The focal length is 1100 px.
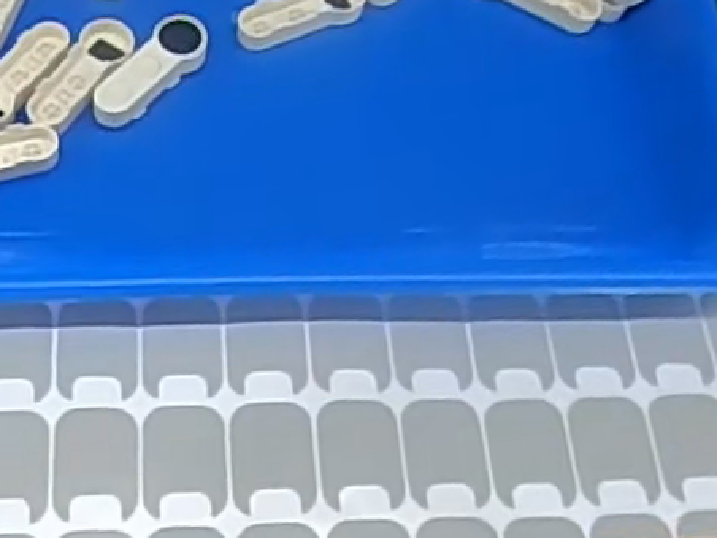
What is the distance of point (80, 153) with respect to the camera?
367mm

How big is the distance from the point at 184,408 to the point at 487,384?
0.095 meters

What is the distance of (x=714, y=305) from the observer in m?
0.381

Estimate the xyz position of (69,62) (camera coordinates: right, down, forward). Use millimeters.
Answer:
(-102, -73, 379)

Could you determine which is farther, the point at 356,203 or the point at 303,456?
the point at 356,203

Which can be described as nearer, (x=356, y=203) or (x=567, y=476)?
(x=567, y=476)

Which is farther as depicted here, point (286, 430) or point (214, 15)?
point (214, 15)

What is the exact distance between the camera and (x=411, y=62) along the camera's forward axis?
16.31 inches

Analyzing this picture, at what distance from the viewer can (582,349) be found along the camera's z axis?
36.6 cm

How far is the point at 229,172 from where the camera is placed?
1.262 ft

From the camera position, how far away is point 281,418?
13.20 inches

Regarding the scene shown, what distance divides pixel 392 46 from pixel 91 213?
5.20 inches

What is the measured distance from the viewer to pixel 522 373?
358 mm

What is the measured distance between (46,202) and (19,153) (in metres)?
0.019

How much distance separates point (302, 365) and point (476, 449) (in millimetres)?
59

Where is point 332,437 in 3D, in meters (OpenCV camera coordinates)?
(-0.008, 0.051, 0.335)

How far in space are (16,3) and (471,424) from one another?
0.217 metres

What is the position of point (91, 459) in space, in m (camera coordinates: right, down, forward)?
(-0.079, 0.056, 0.320)

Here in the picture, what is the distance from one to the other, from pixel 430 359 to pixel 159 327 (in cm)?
8.6

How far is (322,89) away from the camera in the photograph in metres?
0.405

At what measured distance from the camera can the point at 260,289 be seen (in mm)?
355
